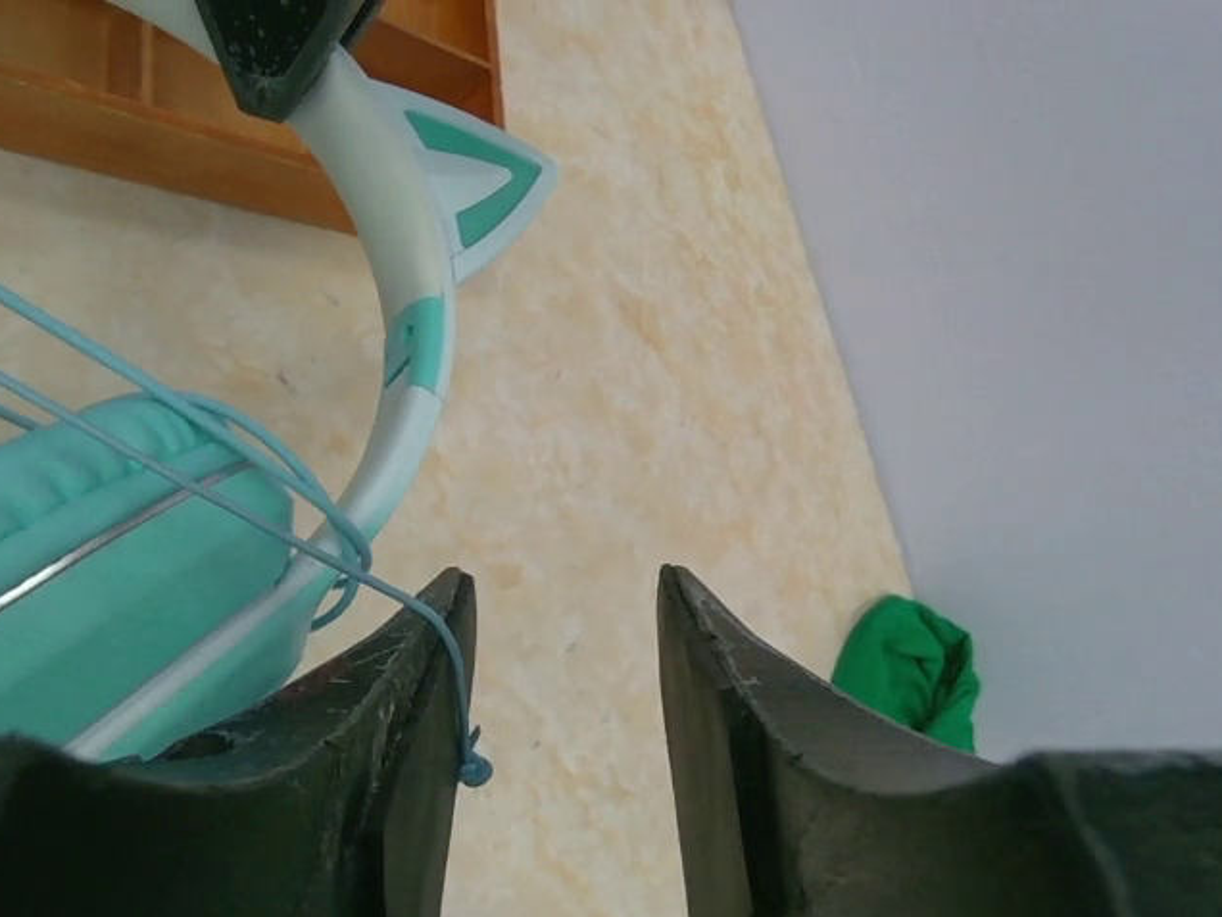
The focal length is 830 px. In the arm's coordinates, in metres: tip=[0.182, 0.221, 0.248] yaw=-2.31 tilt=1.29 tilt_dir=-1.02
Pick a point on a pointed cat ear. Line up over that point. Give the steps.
Pointed cat ear: pixel (488, 172)
Spot straight below the gripper: (142, 656)
Gap right in the image: about 0.002 m
Gap up in the image: about 0.105 m
Image right, in the arm's axes = (cos(yaw), sin(yaw)) = (cos(-2.31), sin(-2.31)) = (-0.674, -0.739)
Image up, in the arm's axes = (-sin(yaw), cos(yaw)) = (0.739, -0.674)
Move = gap right * image right + gap up * image up = 0.002 * (-0.674, -0.739) + 0.105 * (0.739, -0.674) = (0.076, -0.072) m
Target = tip + move = (0.182, 0.221) + (0.076, -0.072) = (0.258, 0.149) m
Length of the move = sqrt(0.076^2 + (-0.072)^2) = 0.105 m
Lined up already (within 0.02 m)? 0.105 >= 0.02, so no
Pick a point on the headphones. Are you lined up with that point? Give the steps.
Headphones: pixel (64, 600)
Spot straight below the gripper: (142, 656)
Gap right in the image: about -0.073 m
Gap up in the image: about -0.009 m (measured in the arm's xy plane; from this camera angle, the point appears above the landing spot)
Image right, in the arm's axes = (cos(yaw), sin(yaw)) = (cos(-2.31), sin(-2.31)) = (-0.674, -0.739)
Image up, in the arm's axes = (-sin(yaw), cos(yaw)) = (0.739, -0.674)
Move = gap right * image right + gap up * image up = -0.073 * (-0.674, -0.739) + (-0.009) * (0.739, -0.674) = (0.043, 0.060) m
Target = tip + move = (0.182, 0.221) + (0.043, 0.060) = (0.225, 0.281) m
Length of the move = sqrt(0.043^2 + 0.060^2) = 0.074 m
Lined up (within 0.02 m)? 0.074 >= 0.02, so no
